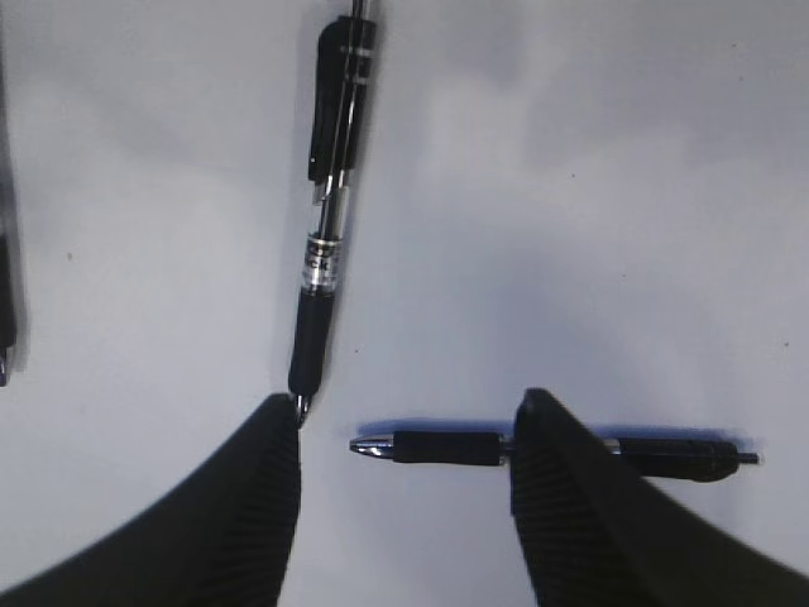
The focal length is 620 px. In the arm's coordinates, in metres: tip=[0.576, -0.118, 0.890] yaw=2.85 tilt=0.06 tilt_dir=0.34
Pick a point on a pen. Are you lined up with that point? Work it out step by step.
Pen: at (346, 41)
Going straight down, the gripper lands at: (409, 231)
Offset right in the image ~ -0.018 m
Offset up in the image ~ 0.058 m
Image right, in the arm's axes = (cos(yaw), sin(yaw)) = (cos(2.85), sin(2.85)) = (-0.958, 0.287)
Image up, in the arm's axes = (-sin(yaw), cos(yaw)) = (-0.287, -0.958)
Move = offset right * image right + offset up * image up = -0.018 * (-0.958, 0.287) + 0.058 * (-0.287, -0.958) = (0.001, -0.061) m
Target = tip + move = (0.576, -0.118) + (0.001, -0.061) = (0.577, -0.179) m
Distance to move = sqrt(0.001**2 + (-0.061)**2) = 0.061 m
Lined up (within 0.02 m)? 0.061 >= 0.02, so no
